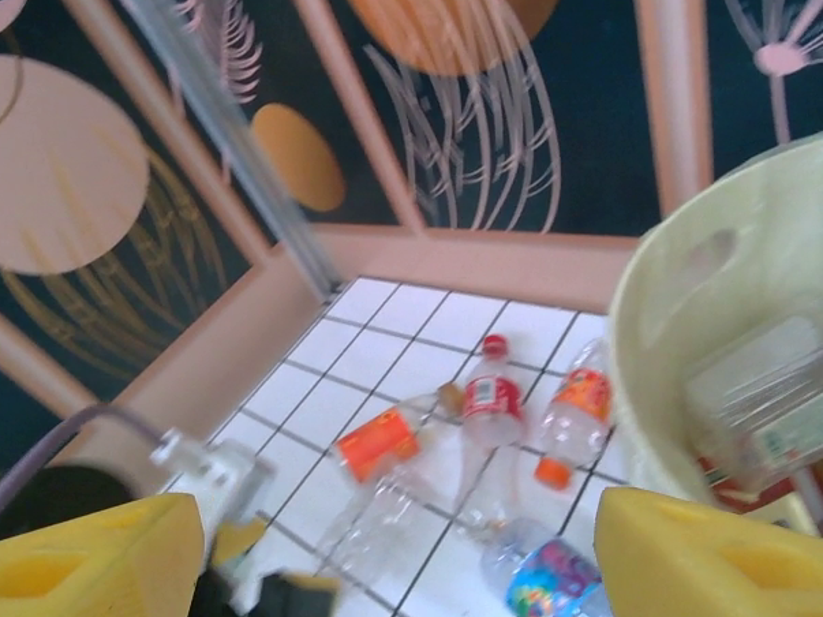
The TCP must translate sideways to align with the blue-capped bottle at [552, 587], by 116 mm right.
The approach depth from the fingertips to the blue-capped bottle at [552, 587] is about 190 mm.
